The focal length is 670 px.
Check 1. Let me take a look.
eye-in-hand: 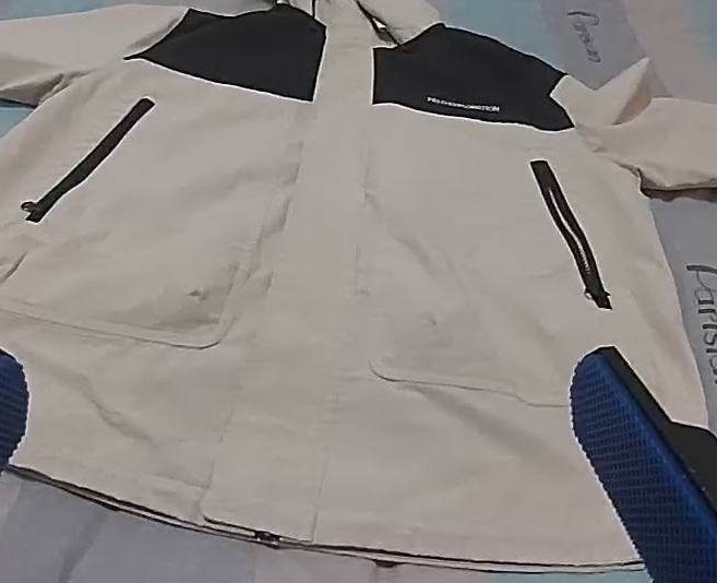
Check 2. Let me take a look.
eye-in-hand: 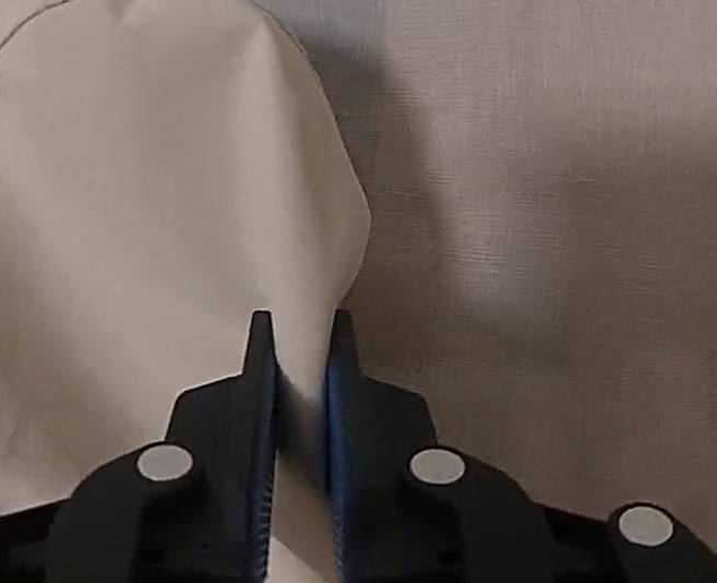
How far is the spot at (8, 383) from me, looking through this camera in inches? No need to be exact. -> 6
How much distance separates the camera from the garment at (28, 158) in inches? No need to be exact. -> 6
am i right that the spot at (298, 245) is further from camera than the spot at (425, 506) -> yes
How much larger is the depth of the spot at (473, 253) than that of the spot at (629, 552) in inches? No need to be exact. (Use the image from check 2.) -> 4
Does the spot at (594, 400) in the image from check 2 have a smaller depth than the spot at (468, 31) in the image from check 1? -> yes
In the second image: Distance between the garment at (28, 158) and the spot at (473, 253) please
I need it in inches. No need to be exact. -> 4
